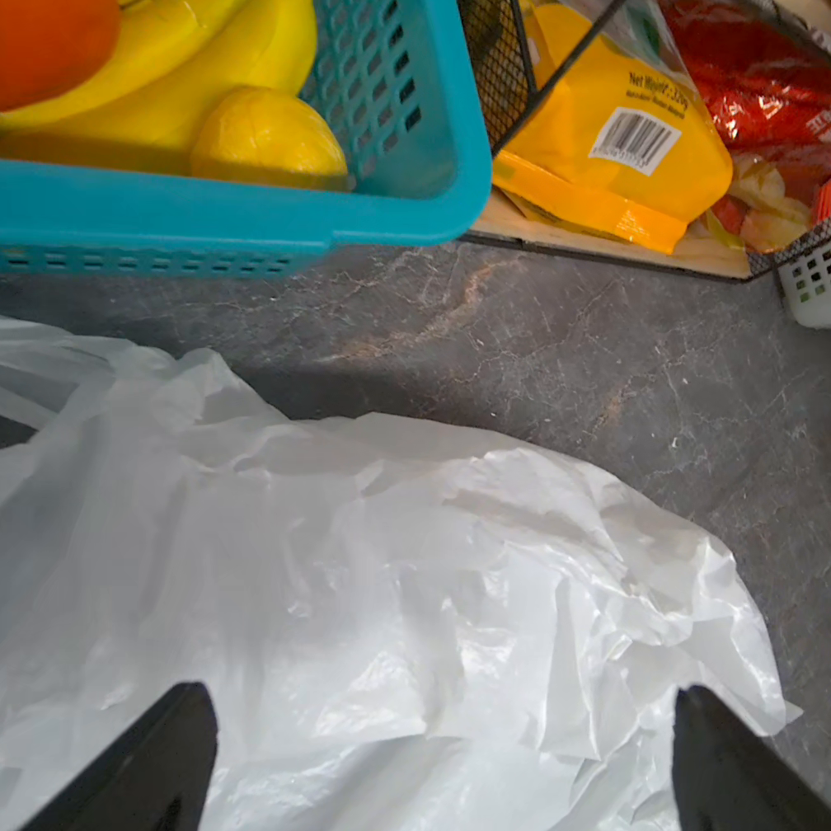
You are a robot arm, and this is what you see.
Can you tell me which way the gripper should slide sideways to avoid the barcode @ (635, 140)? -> left
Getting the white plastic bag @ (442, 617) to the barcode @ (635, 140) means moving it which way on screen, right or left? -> right
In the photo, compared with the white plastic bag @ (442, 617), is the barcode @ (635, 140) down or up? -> up
